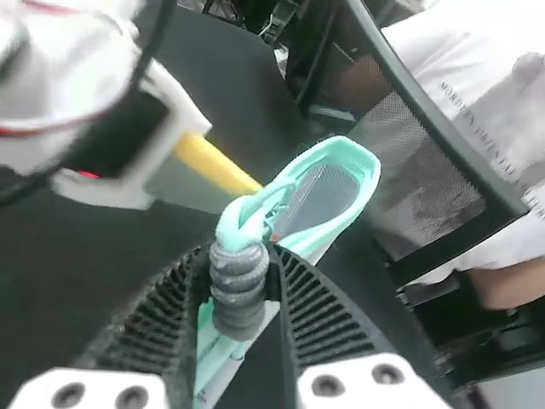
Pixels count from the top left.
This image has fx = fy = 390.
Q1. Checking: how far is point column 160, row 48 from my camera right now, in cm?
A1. Its depth is about 53.5 cm.

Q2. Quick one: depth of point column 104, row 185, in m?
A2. About 0.118 m.

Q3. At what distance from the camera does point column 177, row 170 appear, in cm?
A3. It's about 12.2 cm away.

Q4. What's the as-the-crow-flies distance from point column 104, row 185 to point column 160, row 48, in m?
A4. My estimate is 0.474 m.

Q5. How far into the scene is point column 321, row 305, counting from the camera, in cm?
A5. The camera is 9.7 cm from point column 321, row 305.

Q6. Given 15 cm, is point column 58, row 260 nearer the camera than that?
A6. No

